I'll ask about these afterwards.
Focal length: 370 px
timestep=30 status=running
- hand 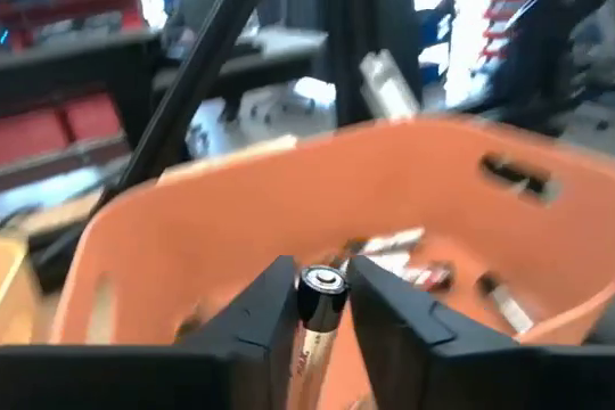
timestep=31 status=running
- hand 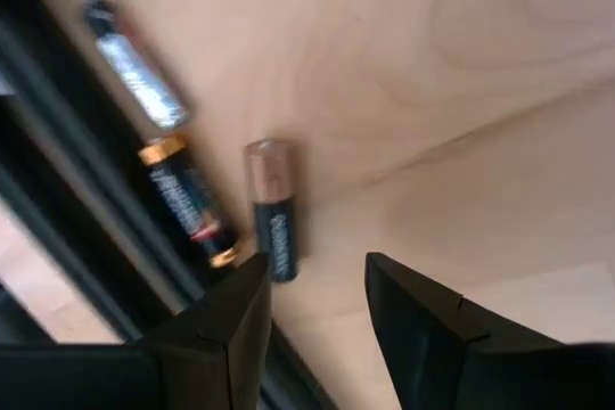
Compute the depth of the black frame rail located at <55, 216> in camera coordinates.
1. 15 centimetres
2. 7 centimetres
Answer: 1
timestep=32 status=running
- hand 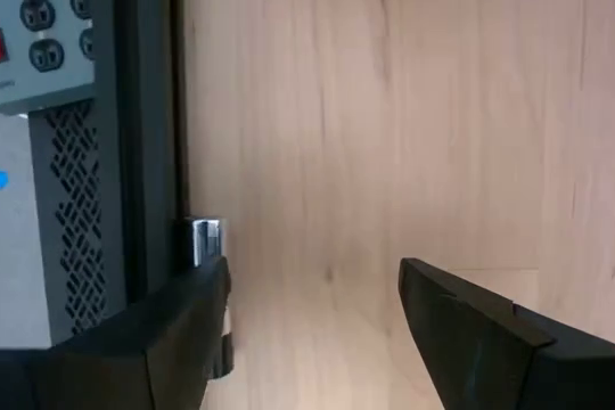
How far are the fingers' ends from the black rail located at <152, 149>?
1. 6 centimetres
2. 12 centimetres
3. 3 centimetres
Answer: 1
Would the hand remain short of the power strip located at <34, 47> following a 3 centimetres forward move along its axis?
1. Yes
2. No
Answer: 2
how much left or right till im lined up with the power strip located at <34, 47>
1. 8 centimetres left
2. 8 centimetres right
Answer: 1
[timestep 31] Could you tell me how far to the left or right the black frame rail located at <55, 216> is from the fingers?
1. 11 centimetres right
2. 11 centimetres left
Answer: 2
